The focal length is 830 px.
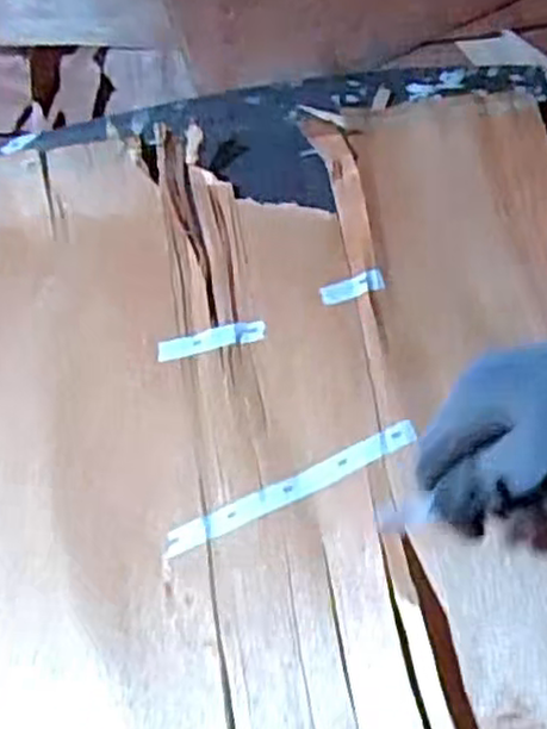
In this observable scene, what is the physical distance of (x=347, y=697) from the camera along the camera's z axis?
386 mm

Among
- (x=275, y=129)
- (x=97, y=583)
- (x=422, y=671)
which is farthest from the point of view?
(x=275, y=129)

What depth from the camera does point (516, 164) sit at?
1.780ft

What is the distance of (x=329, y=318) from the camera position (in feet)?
1.628

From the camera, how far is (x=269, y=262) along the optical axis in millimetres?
519

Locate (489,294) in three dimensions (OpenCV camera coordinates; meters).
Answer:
(0.131, -0.040, 0.499)

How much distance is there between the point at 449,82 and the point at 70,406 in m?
0.339

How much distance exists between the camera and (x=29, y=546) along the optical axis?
1.461 feet

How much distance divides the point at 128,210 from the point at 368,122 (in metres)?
0.167

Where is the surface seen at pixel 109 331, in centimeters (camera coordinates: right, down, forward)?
(-9.6, -1.6, 51.0)

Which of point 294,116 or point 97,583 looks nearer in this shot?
point 97,583

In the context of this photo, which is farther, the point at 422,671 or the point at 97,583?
the point at 97,583

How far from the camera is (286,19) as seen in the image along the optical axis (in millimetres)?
1235

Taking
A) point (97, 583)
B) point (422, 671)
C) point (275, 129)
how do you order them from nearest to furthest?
point (422, 671)
point (97, 583)
point (275, 129)

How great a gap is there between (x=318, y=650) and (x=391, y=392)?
0.489 ft

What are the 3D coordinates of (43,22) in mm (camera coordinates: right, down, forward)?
(-306, -454, 1224)

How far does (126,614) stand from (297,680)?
0.094 meters

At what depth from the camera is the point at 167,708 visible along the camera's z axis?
0.392 meters

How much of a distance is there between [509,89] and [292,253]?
20.2 centimetres

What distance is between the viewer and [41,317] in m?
0.520

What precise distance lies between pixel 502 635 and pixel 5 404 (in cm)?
30.2

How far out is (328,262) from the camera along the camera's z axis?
0.512 meters

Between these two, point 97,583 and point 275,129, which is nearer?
point 97,583
